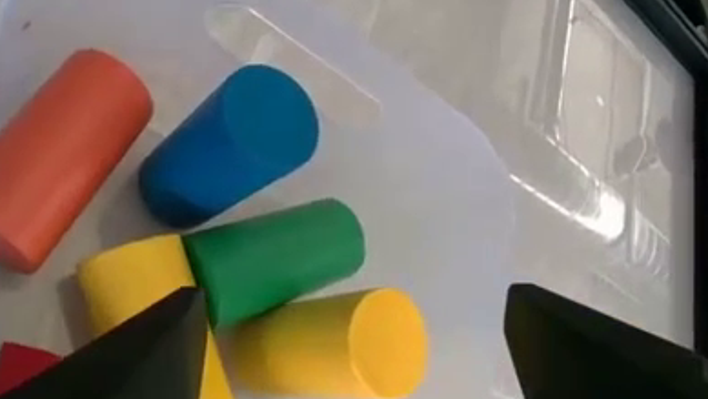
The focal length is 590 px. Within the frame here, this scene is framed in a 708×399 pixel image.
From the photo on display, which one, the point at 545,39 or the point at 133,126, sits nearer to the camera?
the point at 133,126

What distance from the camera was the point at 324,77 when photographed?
0.849ft

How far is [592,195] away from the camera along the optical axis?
37.1 centimetres

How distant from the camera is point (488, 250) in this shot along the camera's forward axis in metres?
0.297

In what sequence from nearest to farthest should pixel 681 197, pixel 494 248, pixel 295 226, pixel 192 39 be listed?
pixel 295 226
pixel 192 39
pixel 494 248
pixel 681 197

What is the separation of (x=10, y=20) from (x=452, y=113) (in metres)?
0.204

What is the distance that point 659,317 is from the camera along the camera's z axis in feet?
1.256

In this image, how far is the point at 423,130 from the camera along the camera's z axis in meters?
0.291

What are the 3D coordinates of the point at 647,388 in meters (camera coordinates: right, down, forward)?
(0.034, 0.022, 0.071)

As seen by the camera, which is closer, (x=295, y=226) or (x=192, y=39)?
(x=295, y=226)

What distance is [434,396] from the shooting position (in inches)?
9.82

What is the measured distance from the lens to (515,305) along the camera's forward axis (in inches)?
4.13

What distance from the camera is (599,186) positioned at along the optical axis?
1.245 feet

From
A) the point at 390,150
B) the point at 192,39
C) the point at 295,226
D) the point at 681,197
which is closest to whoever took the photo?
the point at 295,226

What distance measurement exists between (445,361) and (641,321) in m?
0.171

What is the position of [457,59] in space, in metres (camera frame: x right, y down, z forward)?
(0.054, -0.074, 0.323)

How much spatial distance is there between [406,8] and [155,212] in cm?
18.1

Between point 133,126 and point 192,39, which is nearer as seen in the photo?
point 133,126

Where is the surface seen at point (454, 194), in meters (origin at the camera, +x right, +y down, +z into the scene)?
(0.047, -0.002, 0.292)

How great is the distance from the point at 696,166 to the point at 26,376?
0.482 metres

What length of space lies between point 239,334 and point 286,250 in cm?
3.4

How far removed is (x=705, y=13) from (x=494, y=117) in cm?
29.1

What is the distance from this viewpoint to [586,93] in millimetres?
401
